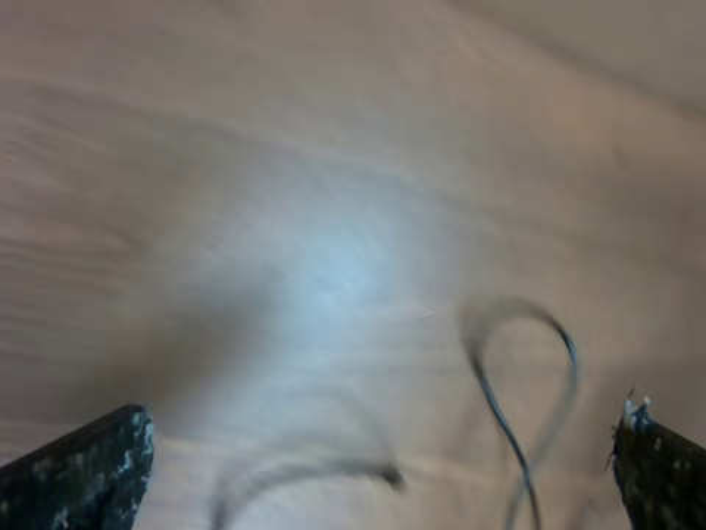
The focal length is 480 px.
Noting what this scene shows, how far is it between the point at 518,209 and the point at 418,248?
0.102 meters

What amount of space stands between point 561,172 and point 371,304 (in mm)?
217

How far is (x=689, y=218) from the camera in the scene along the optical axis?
46.5 centimetres

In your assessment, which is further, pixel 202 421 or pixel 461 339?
pixel 461 339

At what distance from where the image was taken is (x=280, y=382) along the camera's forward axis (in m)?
0.347

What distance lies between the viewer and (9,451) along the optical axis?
0.302m

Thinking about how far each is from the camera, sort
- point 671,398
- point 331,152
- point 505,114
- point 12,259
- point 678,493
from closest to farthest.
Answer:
point 678,493 → point 12,259 → point 331,152 → point 505,114 → point 671,398

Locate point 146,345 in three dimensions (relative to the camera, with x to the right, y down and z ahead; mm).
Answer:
(-135, 53, 325)

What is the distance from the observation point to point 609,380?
1.404 ft

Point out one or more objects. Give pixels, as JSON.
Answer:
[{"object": "cable", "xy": [502, 401]}]

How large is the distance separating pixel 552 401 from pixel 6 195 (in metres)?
0.434

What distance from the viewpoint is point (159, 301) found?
329 mm

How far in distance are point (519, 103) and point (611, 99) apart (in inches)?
4.23

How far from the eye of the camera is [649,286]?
447 mm

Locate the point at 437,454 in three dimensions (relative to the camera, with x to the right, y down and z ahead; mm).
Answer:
(68, 152, 378)

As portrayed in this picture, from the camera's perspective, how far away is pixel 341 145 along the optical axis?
0.369 meters

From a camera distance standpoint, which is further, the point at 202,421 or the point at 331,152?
the point at 331,152

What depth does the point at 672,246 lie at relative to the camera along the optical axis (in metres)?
0.458
